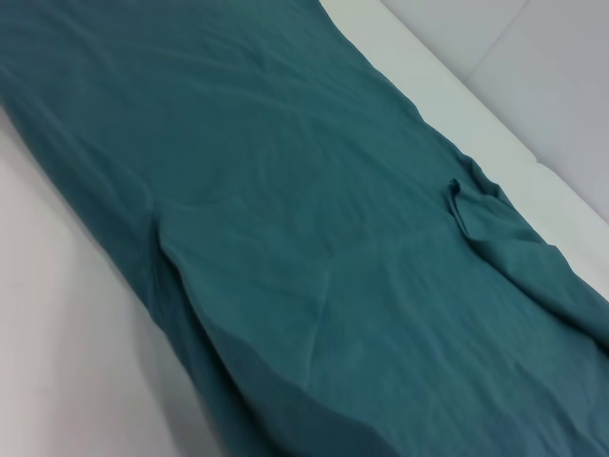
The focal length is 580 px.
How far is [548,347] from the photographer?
44.5 cm

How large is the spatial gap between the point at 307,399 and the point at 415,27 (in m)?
0.957

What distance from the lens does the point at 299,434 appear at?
10.09 inches

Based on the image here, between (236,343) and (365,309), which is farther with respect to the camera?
(365,309)

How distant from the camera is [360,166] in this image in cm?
49.9

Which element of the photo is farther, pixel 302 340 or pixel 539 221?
pixel 539 221

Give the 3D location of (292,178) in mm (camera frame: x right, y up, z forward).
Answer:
(-4, 39, 420)

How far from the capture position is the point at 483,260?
1.631ft

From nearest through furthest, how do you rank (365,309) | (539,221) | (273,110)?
(365,309) → (273,110) → (539,221)

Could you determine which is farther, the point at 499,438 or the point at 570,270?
the point at 570,270

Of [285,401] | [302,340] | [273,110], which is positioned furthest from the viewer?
[273,110]

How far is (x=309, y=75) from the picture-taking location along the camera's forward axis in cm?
59.8

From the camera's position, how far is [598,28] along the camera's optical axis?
862mm

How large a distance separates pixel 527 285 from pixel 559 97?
52.6 cm

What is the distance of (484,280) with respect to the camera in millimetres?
471

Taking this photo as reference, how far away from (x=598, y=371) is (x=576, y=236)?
0.934ft

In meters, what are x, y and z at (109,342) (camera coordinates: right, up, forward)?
(-0.078, -0.045, 0.240)

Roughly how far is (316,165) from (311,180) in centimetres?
2.7

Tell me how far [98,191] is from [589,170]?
796 mm

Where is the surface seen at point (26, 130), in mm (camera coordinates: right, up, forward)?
(-139, 52, 299)

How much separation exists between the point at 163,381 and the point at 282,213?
0.531 ft

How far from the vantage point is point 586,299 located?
0.515m

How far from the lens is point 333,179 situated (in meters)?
0.454
